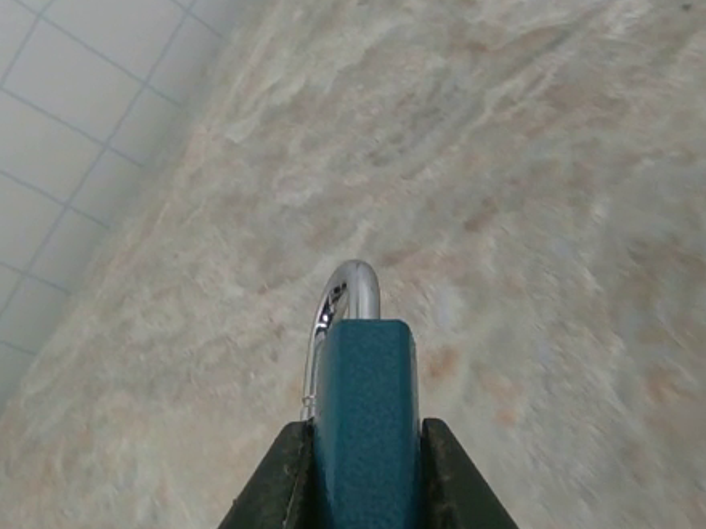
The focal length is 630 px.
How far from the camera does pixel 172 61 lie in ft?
1.989

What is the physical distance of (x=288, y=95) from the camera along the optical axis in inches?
16.61

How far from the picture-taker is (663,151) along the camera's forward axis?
0.209 metres

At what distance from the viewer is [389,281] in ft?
0.902

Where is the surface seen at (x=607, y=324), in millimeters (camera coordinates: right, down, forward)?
(80, 19, 198)

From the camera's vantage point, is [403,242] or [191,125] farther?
[191,125]

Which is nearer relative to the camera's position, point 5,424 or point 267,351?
point 267,351

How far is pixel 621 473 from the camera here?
0.177m

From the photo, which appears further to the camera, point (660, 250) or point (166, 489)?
point (166, 489)

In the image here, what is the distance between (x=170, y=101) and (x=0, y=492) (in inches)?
14.49

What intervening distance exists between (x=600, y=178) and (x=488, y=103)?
76mm

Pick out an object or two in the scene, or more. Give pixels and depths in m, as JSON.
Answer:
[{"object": "teal padlock", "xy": [363, 379], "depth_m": 0.078}]

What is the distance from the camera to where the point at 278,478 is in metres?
0.076

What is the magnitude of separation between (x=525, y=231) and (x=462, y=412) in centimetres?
7.0

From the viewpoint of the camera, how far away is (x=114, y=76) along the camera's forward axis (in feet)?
1.895

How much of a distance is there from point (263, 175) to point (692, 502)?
0.977 ft

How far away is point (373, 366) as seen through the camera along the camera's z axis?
79 millimetres

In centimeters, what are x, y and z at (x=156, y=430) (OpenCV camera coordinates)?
(-10.9, 9.2, 35.4)
